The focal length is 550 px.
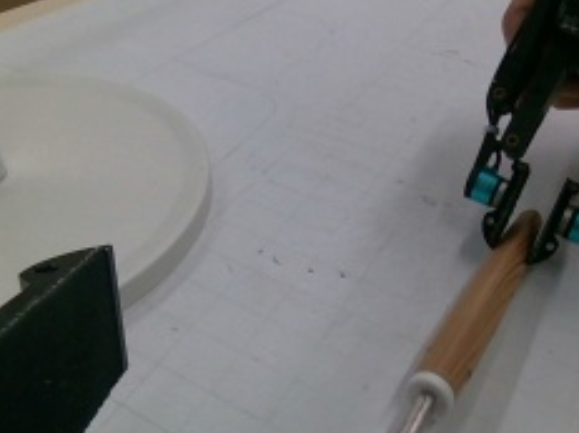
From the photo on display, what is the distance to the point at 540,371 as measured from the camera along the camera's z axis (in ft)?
0.68

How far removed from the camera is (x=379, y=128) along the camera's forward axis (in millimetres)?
342

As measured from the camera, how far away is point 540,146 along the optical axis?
0.34 metres

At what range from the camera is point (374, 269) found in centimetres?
24.7

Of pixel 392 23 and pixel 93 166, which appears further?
pixel 392 23

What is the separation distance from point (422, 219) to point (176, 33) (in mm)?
268

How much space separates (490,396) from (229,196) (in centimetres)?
15.8

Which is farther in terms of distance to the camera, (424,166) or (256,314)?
(424,166)

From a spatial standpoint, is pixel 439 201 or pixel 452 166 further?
pixel 452 166

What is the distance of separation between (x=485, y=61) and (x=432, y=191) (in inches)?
7.63

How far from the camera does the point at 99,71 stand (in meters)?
0.38

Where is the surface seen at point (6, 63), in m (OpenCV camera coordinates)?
(-0.189, -0.102, 0.383)

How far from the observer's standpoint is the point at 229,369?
0.666 ft

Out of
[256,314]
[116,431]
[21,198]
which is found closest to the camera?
[116,431]

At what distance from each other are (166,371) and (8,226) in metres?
0.10

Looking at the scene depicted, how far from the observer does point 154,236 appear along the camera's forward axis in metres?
0.24

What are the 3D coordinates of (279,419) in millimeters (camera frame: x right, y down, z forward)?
(-3, 71, 188)

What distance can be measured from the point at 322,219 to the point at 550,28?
0.14 m

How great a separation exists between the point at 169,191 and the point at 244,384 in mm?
108

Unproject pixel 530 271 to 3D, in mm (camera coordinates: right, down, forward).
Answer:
(114, 26, 249)

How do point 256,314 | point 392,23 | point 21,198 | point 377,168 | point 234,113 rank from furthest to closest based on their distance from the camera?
point 392,23
point 234,113
point 377,168
point 21,198
point 256,314

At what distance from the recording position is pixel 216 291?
23.3cm

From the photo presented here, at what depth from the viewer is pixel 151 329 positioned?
21.6cm
